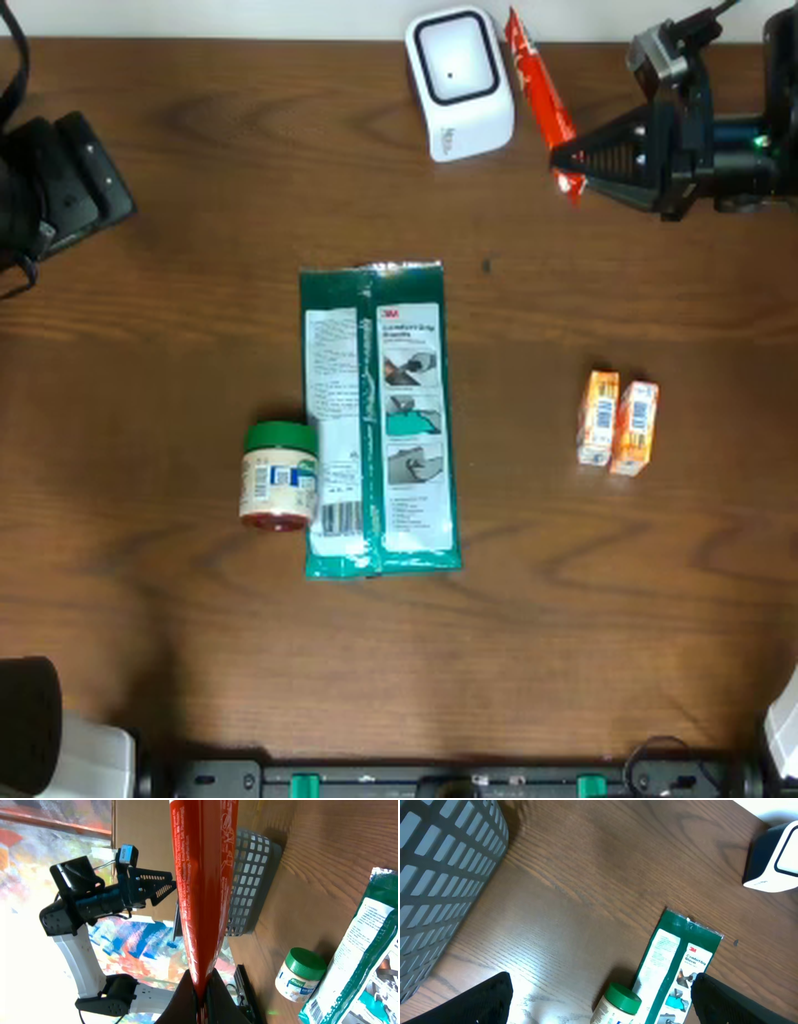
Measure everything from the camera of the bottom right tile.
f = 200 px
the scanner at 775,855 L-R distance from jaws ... right by 0.322 meters
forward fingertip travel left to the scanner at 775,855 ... 0.307 meters
